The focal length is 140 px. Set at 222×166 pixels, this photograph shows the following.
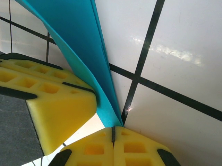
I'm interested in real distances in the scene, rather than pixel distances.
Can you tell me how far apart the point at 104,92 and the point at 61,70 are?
40 millimetres

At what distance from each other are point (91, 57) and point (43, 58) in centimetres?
7.7

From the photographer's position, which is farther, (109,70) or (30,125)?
(109,70)

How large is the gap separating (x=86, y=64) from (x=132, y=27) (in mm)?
37

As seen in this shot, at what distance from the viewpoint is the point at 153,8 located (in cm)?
6.7

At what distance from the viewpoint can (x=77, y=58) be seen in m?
0.093

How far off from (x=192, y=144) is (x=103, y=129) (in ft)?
0.158

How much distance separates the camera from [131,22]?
0.076m

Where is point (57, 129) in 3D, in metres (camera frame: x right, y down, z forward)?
(-0.028, 0.024, 0.073)

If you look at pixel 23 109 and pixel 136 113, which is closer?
pixel 23 109

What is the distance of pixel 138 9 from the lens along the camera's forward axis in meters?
0.072

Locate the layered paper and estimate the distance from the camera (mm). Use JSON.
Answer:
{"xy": [80, 45], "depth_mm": 92}

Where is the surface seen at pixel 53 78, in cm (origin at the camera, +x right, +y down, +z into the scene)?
(-3.7, -0.4, 8.8)

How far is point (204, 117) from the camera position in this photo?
61 millimetres

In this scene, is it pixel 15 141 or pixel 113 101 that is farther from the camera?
pixel 113 101

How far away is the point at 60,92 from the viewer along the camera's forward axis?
7.6cm

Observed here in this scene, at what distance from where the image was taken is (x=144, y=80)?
0.077m

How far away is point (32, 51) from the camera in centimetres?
15.7
